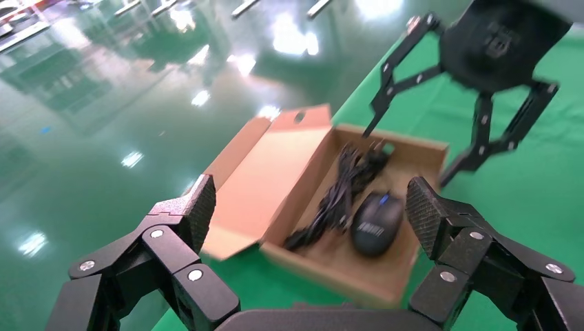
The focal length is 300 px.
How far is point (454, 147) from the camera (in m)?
0.48
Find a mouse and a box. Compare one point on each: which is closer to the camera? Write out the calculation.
Mouse: pixel (378, 216), depth ~ 38.1 cm
Box: pixel (273, 169), depth ~ 52.1 cm
Compare the depths: 38.1 < 52.1
Closer to the camera: mouse
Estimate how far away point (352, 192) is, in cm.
45.6
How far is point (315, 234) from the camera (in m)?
0.43
